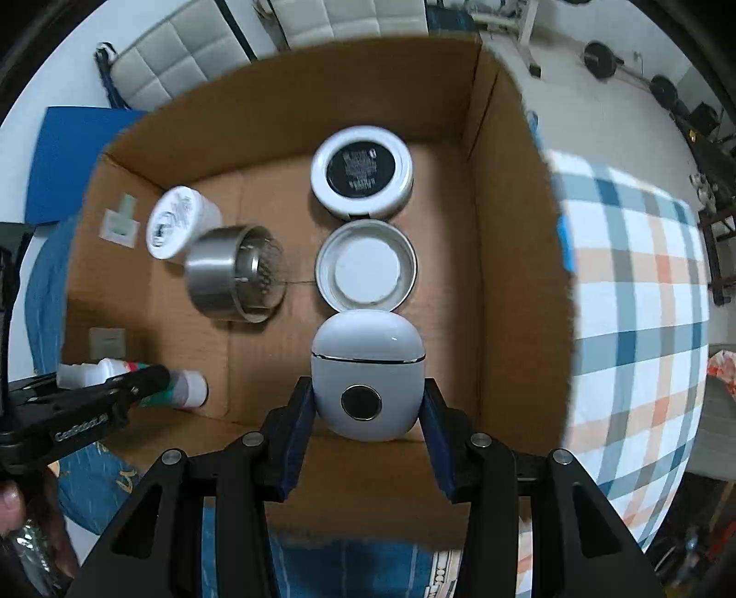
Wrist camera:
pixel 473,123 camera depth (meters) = 0.15
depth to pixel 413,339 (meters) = 0.10
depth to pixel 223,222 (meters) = 0.22
